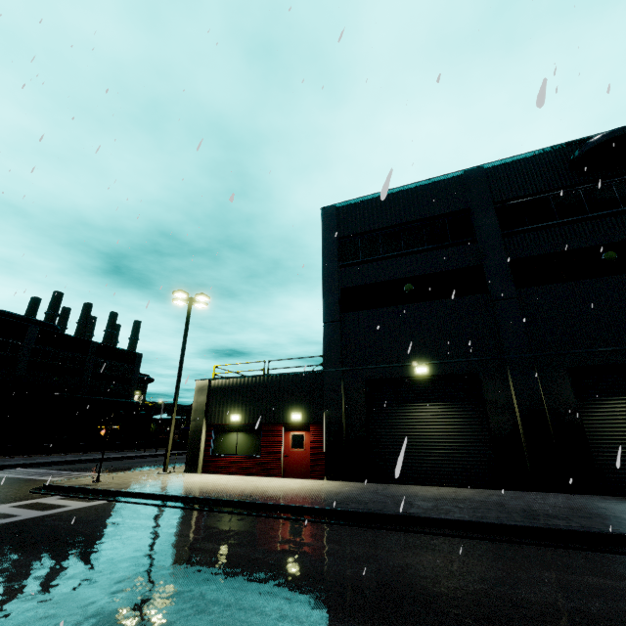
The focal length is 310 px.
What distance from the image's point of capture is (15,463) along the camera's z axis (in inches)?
885

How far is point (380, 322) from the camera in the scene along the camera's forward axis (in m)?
15.7

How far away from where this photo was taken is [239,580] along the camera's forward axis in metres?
5.06

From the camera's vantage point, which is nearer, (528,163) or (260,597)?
(260,597)

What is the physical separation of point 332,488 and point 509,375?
8387 mm

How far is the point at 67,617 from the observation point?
4043 mm

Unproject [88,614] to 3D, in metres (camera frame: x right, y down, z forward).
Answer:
(-2.95, 3.96, 4.11)

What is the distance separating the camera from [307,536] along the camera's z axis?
723cm

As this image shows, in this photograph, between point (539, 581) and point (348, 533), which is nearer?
point (539, 581)

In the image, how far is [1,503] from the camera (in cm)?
1073

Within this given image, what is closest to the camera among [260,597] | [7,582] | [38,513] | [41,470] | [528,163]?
[260,597]

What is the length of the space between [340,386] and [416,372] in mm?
3566

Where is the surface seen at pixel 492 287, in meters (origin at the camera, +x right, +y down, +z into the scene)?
(8.06, -1.16, 14.05)

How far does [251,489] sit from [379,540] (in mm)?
6266

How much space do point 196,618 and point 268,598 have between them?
1.01 m

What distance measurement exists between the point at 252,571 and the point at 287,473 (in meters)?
10.1

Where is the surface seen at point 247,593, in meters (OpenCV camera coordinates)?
(-0.97, 4.17, 4.66)

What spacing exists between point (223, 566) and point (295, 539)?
1964 millimetres

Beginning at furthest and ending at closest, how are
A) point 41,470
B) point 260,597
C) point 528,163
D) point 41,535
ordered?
point 41,470, point 528,163, point 41,535, point 260,597

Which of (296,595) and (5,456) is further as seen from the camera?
(5,456)

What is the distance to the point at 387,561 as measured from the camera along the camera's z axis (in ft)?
19.0

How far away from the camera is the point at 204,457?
55.1 feet

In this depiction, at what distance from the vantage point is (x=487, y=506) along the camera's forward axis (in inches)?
354
